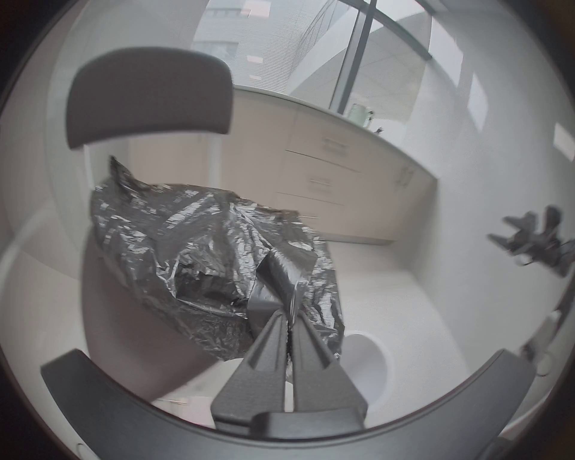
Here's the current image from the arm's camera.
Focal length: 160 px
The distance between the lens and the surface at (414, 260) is 110.9 cm.
